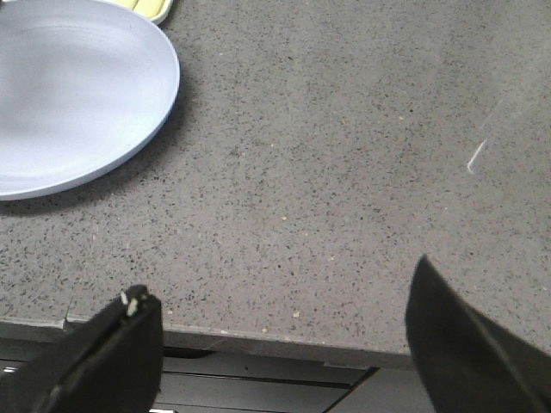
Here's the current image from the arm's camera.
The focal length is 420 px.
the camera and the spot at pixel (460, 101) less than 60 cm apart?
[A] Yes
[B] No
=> [A]
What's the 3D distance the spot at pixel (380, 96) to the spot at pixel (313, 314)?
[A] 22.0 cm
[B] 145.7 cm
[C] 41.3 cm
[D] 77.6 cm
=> [A]
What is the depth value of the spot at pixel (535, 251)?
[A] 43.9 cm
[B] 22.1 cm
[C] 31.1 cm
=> [C]
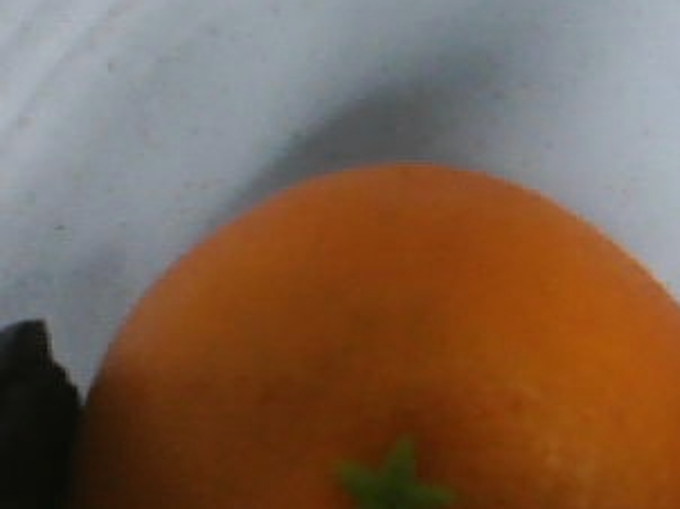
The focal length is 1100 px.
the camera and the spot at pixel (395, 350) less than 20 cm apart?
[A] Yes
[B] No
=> [A]
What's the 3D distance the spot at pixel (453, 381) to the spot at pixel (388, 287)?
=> 1.1 cm
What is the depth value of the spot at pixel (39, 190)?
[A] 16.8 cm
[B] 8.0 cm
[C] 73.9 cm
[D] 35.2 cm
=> [A]
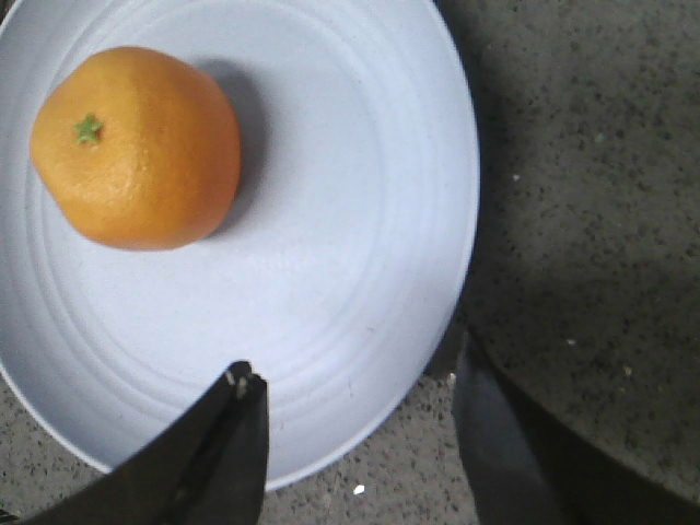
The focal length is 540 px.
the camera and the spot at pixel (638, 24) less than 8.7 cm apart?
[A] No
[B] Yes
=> [A]
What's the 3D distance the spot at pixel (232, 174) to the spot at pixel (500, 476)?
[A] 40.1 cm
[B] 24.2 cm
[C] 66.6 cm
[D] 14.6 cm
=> [D]
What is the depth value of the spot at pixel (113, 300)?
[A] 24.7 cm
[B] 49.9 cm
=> [A]
